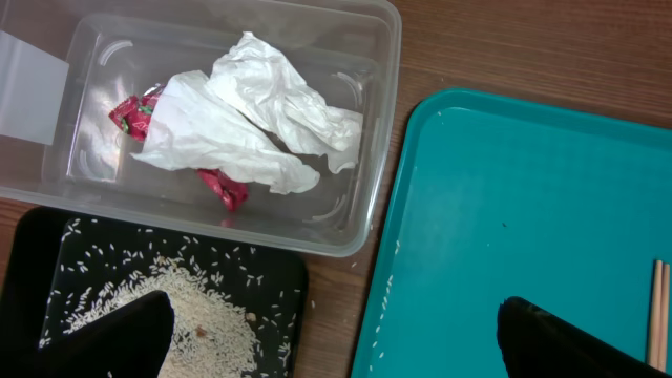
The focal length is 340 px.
If I wanted my jaws lined up with the teal tray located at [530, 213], how far would I slide sideways? (Unit: cm) About 18.5 centimeters to the right.
How far should the hand move laterally to line up with the thin wooden chopstick located at [656, 295]? (Unit: cm) 29.5 centimeters to the right, roughly.
Give the along-axis distance from the fingertip plane to the thin wooden chopstick located at [656, 295]. (Unit: cm) 16.7 centimeters forward.
